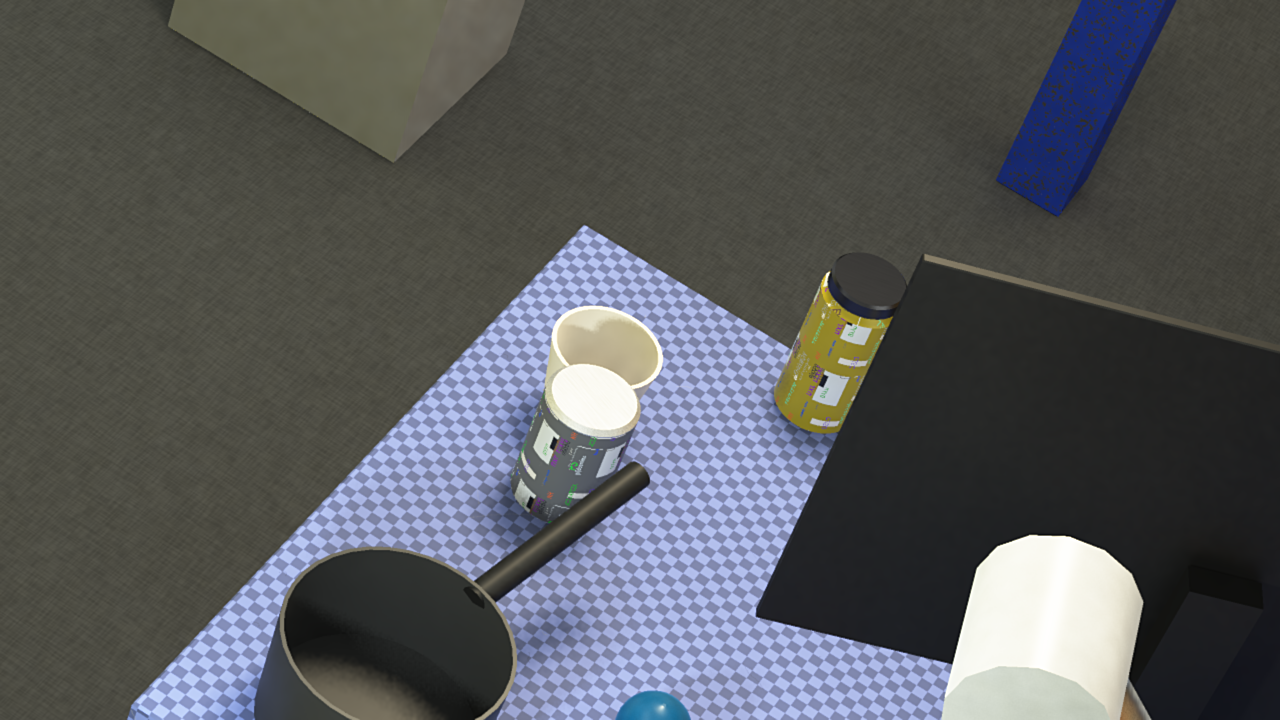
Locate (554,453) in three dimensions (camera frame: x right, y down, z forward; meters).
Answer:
(-0.064, 0.070, 2.959)

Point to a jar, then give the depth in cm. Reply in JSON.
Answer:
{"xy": [838, 341], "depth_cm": 308.7}

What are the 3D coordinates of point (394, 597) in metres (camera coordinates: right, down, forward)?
(-0.176, 0.171, 2.849)

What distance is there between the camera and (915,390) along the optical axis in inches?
104.90

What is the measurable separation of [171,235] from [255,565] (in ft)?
1.483

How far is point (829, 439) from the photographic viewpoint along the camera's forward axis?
316.3cm

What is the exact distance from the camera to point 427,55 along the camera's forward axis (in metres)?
4.224

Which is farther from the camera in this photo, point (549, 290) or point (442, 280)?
point (442, 280)

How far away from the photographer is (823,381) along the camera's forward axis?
3117 mm

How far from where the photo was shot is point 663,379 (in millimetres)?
3156

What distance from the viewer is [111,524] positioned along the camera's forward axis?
385.9 cm

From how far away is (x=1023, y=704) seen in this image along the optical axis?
2.441m

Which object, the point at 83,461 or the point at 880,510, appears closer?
the point at 880,510

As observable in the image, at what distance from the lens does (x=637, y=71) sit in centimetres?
456.4

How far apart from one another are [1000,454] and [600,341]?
47.9 cm

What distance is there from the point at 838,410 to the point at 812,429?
28 millimetres

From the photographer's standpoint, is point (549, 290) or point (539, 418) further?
point (549, 290)

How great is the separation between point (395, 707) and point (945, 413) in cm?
46.4
